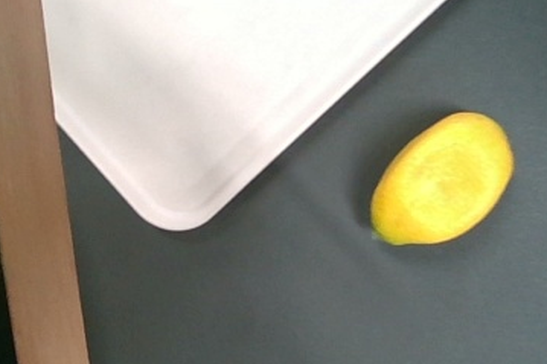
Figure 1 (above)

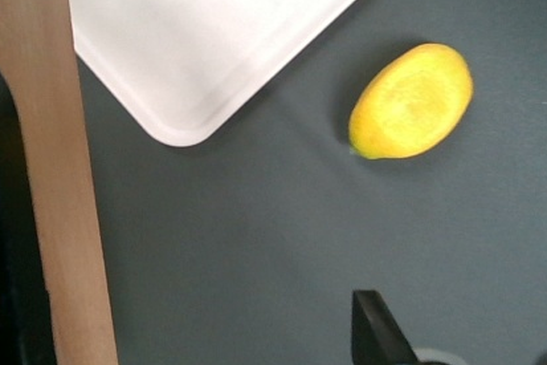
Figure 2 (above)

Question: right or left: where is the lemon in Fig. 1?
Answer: Right

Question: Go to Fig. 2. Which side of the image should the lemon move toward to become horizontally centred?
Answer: Left

